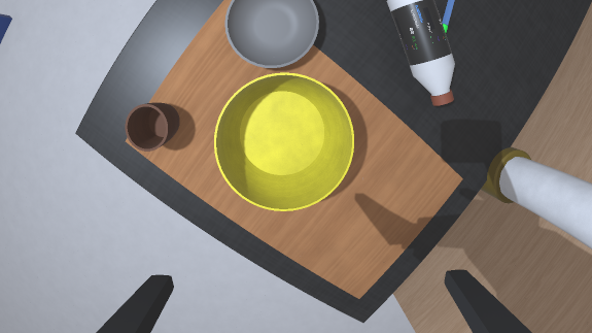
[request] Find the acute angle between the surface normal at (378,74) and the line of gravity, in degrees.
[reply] 0
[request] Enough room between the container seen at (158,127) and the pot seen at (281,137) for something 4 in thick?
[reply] No
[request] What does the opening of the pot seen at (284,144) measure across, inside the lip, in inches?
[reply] 6
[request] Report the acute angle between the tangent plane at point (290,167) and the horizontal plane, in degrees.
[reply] 1
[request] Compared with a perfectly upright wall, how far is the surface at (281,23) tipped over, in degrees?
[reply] 90
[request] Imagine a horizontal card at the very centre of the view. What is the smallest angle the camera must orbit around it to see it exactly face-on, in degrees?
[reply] 15
